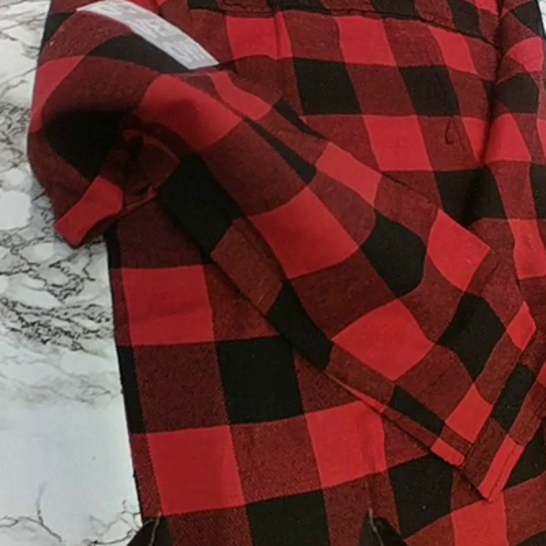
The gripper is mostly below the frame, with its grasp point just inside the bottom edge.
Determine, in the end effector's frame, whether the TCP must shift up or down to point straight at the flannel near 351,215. up
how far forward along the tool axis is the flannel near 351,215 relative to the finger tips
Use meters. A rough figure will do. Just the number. 0.13
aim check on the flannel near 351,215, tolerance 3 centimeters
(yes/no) No.
